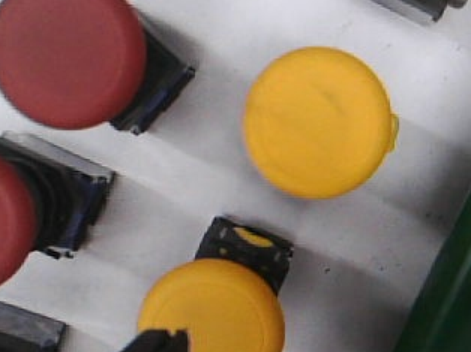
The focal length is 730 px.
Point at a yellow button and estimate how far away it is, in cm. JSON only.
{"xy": [318, 119], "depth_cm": 18.6}
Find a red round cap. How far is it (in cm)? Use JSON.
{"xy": [65, 42], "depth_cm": 18.2}
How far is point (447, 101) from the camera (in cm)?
25.7
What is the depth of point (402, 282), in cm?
26.4
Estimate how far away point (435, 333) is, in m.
0.199
